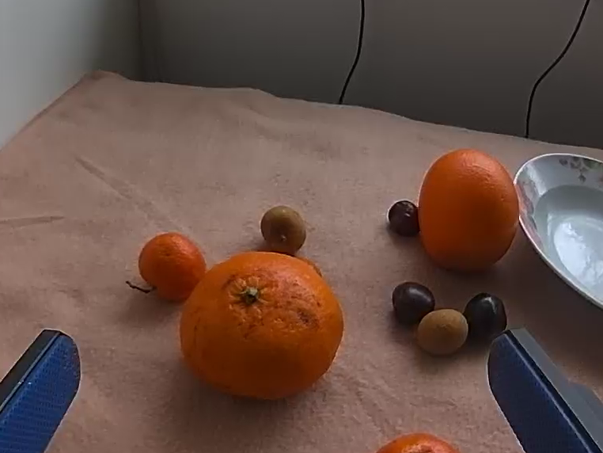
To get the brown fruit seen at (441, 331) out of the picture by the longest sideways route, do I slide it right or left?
Left
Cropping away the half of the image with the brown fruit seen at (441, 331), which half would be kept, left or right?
Left
